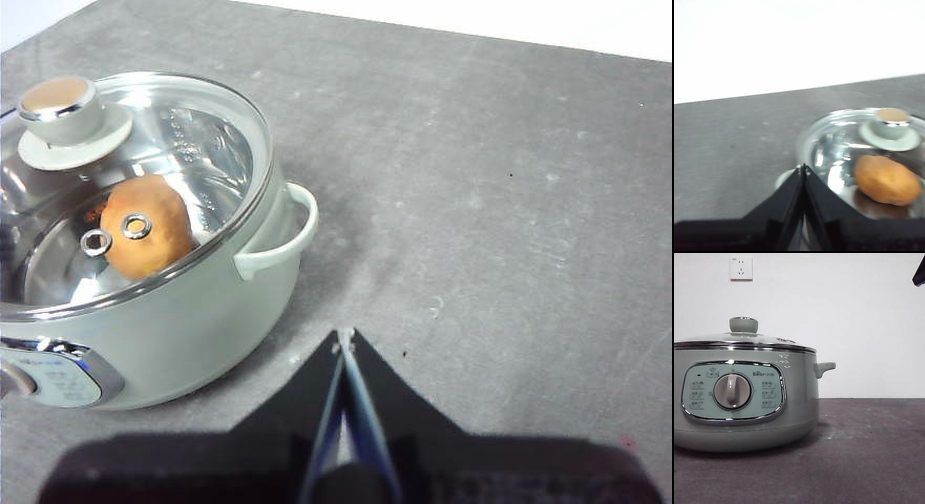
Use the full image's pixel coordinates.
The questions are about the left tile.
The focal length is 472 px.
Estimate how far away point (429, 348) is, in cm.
37.2
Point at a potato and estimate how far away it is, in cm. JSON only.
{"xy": [145, 239], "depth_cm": 32.9}
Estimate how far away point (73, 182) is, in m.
0.392
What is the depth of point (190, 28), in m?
0.770
